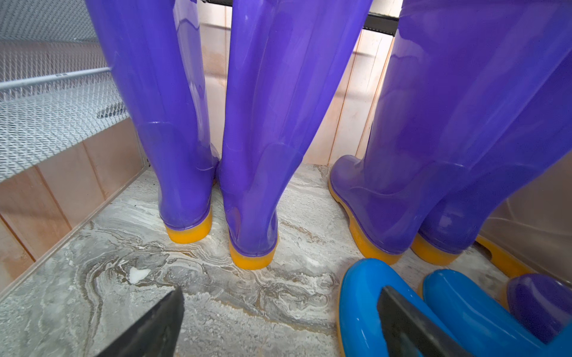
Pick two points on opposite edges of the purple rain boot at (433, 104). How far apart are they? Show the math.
Actual size ~ 13.2 cm
Edge pixels: (387, 68), (489, 148)
Size in pixels = sqrt((489 - 387)**2 + (148 - 68)**2) = 130 px
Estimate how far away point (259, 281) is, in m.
0.224
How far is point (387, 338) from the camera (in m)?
0.086
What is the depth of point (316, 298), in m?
0.217
